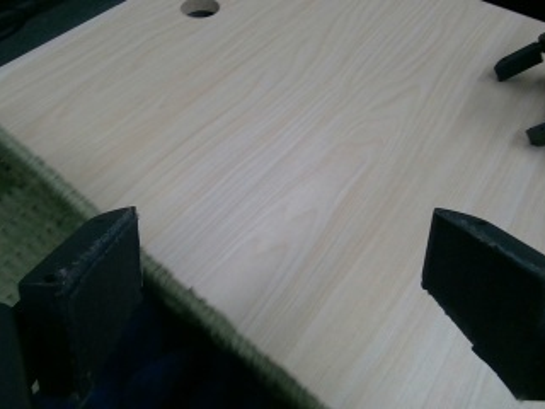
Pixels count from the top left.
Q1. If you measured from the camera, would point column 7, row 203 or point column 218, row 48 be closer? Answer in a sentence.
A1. Point column 7, row 203 is closer.

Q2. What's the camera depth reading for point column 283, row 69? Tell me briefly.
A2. About 40.0 centimetres.

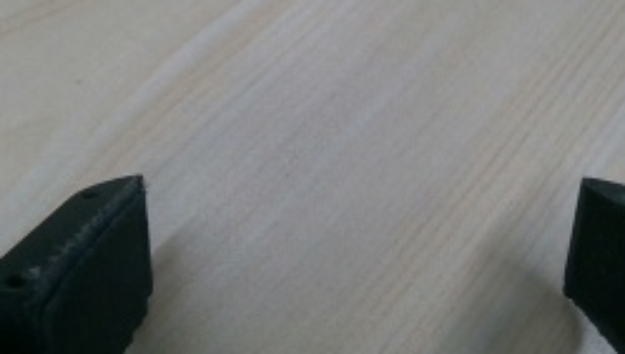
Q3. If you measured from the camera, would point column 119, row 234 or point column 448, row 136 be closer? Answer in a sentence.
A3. Point column 119, row 234 is closer.

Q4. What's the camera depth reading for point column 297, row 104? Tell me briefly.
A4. About 12.2 centimetres.

